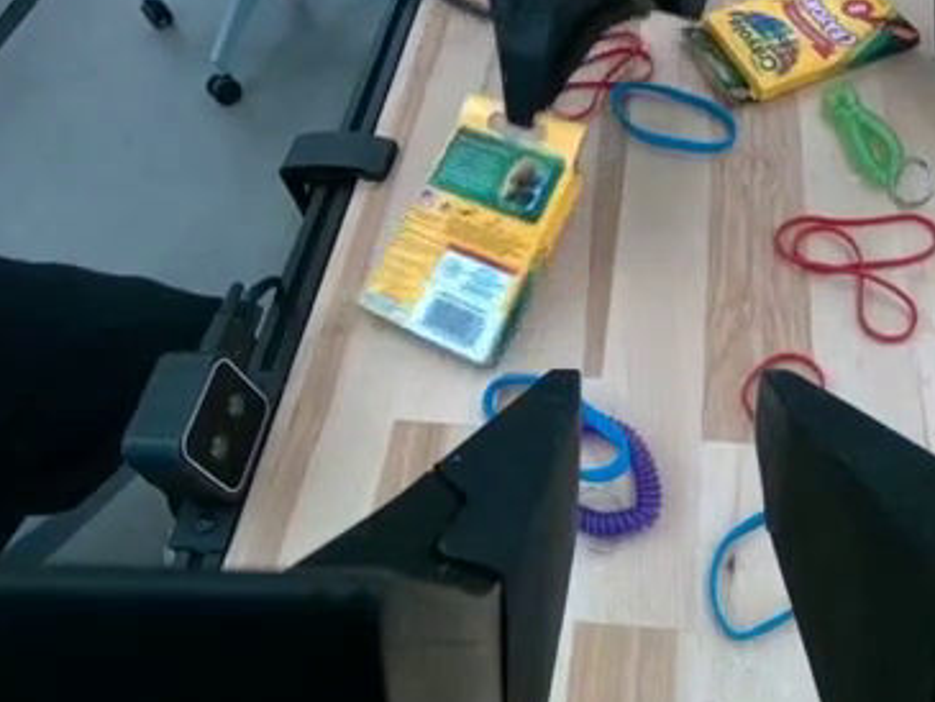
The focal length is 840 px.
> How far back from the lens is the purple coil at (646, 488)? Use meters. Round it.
0.33
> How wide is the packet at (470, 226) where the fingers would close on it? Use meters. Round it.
0.07
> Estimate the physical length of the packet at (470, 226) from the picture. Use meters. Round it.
0.11
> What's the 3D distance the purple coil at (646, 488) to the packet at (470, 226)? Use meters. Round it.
0.14
